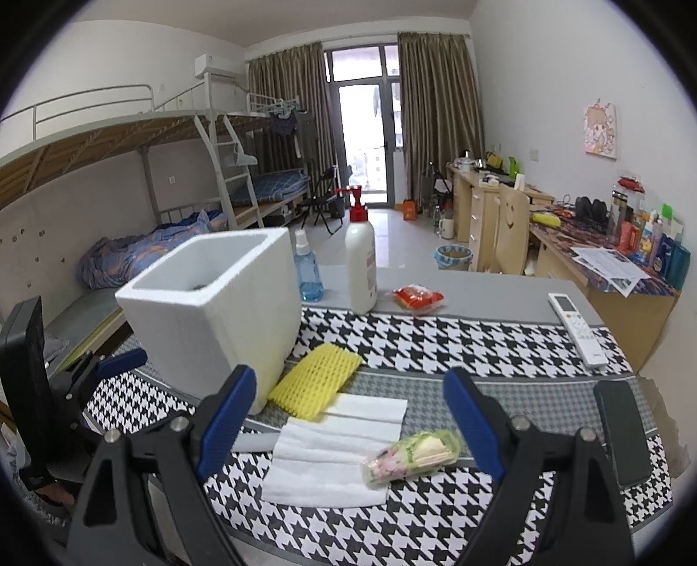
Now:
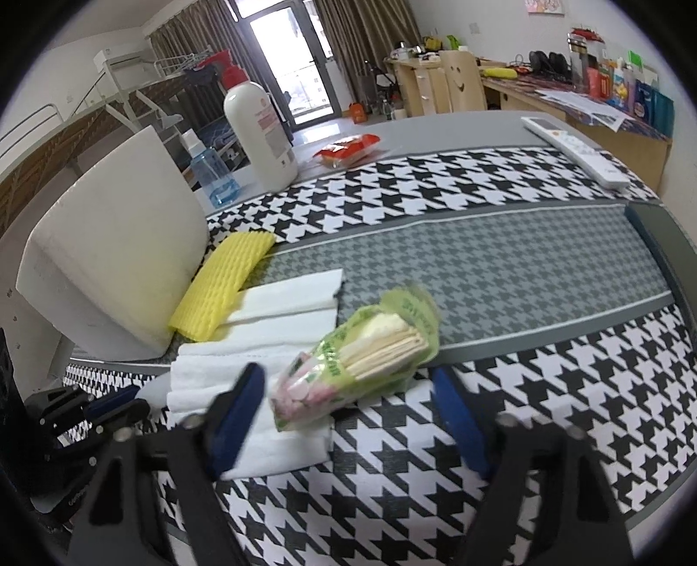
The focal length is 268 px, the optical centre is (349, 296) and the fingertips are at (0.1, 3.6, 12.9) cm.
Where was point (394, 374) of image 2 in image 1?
[431, 467]
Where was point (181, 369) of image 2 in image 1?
[291, 432]
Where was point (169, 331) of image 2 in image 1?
[266, 400]
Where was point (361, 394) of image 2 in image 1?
[412, 473]
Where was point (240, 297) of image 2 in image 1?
[335, 397]
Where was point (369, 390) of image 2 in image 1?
[417, 472]
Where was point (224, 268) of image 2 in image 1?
[326, 372]
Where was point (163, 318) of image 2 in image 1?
[266, 391]
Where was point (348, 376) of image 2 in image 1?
[415, 464]
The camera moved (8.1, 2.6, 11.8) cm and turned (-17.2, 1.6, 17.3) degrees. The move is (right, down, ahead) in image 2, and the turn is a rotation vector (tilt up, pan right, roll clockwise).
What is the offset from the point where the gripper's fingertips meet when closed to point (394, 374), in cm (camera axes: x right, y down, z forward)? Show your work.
In image 1: (431, 467)
Lens distortion: too large to triangulate
Depth by eye ≈ 10.9 cm
Right of the camera = (x − centre x) × depth ÷ focal length = (394 − 349) × 10.9 ÷ 268 = 1.8 cm
Down from the camera = (y − centre y) × depth ÷ focal length = (374 − 296) × 10.9 ÷ 268 = 3.2 cm
Offset = (right, down, depth) − fingertips = (1.8, 3.2, 10.9) − (0.1, 3.6, 12.9) = (1.7, -0.4, -2.0) cm
Is that point where the fingertips would close? yes
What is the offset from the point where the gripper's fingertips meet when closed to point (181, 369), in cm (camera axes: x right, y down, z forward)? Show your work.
In image 1: (291, 432)
Lens distortion: too large to triangulate
Depth by eye ≈ 15.4 cm
Right of the camera ≈ -11.6 cm
Down from the camera ≈ 5.0 cm
Offset = (right, down, depth) − fingertips = (-11.6, 5.0, 15.4) − (0.1, 3.6, 12.9) = (-11.7, 1.4, 2.5) cm
Is that point where the fingertips would close? no
